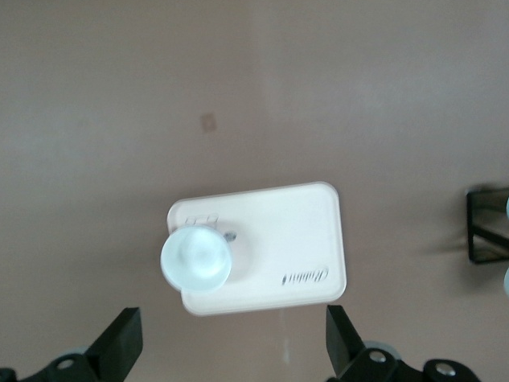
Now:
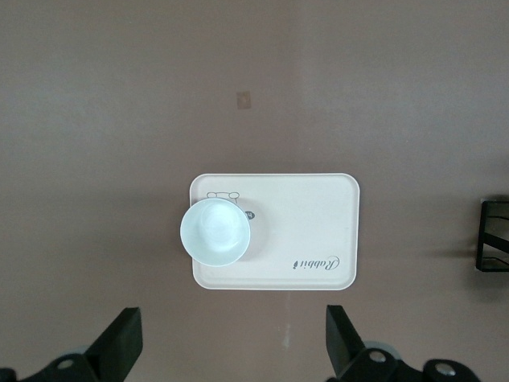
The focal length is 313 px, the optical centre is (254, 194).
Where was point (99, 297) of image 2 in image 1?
[94, 335]
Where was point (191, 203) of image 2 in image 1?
[170, 232]
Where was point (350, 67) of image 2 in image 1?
[312, 74]
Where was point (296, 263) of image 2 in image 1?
[284, 278]
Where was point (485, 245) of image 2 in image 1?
[475, 237]
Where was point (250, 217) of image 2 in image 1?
[231, 238]
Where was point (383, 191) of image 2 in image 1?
[363, 195]
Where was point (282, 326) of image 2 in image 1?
[280, 342]
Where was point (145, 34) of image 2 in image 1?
[101, 69]
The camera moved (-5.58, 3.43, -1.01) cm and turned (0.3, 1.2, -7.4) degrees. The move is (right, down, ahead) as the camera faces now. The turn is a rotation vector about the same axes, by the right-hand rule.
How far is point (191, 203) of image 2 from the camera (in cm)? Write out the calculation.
In image 1: (170, 232)
Lens distortion: small
Corrected for the turn = (170, 232) rotated by (-0.3, -1.2, 7.4) degrees = (159, 222)
Shift in x = 159 − 191 = -32 px
Pixels from centre = 159 − 254 = -95 px
Depth = (focal length × move right − pixels from centre × move ahead) / shift = (313 × (-5.58) − (-95) × (-1.01)) / (-32) = (-1746.54 − 95.95) / (-32) = -1842.49 / (-32) = 57.6 cm
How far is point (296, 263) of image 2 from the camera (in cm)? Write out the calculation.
In image 1: (284, 278)
Lens distortion: small
Corrected for the turn = (284, 278) rotated by (-0.3, -1.2, 7.4) degrees = (266, 282)
Shift in x = 266 − 296 = -30 px
Pixels from centre = 266 − 254 = 12 px
Depth = (focal length × move right − pixels from centre × move ahead) / shift = (313 × (-5.58) − 12 × (-1.01)) / (-30) = (-1746.54 − (-12.12)) / (-30) = -1734.42 / (-30) = 57.8 cm
